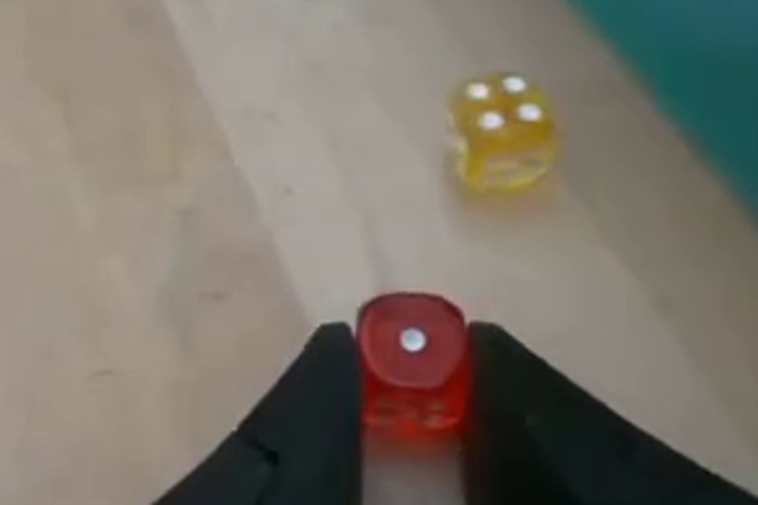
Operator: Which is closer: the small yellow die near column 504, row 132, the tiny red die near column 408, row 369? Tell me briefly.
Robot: the tiny red die
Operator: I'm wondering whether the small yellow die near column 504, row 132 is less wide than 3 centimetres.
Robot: yes
